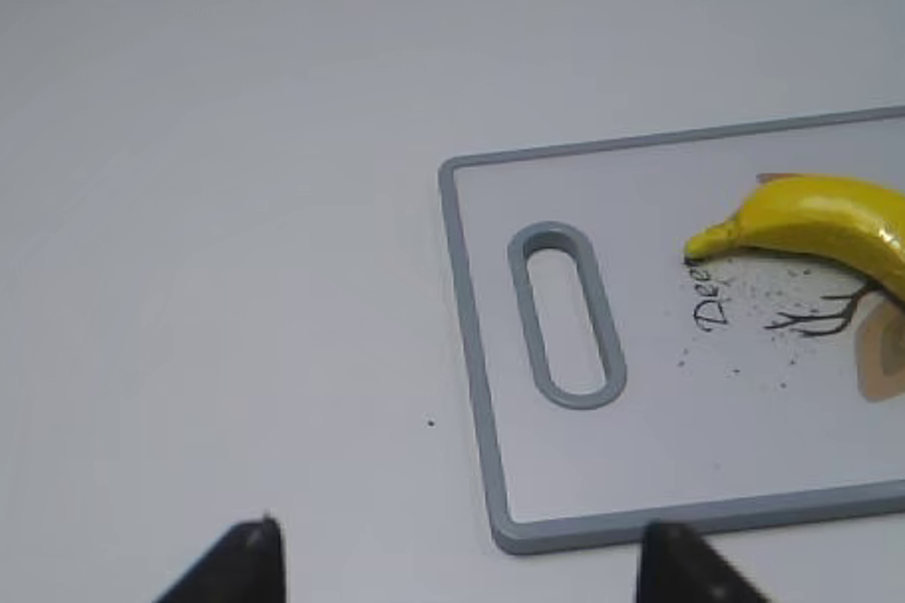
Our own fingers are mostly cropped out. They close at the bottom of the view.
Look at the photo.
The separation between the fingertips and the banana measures thirty-six centimetres.
